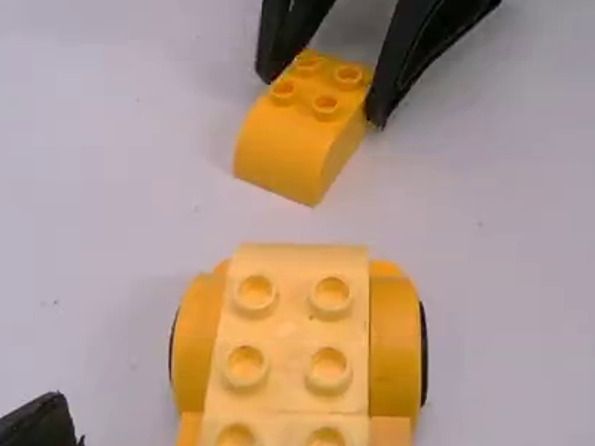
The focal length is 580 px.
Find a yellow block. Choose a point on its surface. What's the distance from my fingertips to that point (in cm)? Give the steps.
Where the fingertips would meet: pixel (357, 420), depth: about 9.5 cm
Yellow block: pixel (301, 133), depth: about 18.6 cm
Forward = object depth - fingertip depth = 18.6 - 9.5 = 9.1 cm
Right of the fingertips: about -1.8 cm
Down from the fingertips: about -5.9 cm
Distance = sqrt(forward^2 + right^2 + down^2) = sqrt(9.1^2 + (-1.8)^2 + (-5.9)^2) = 11.0 cm
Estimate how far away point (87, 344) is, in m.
0.16
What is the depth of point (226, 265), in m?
0.14
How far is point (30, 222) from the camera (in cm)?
18.8
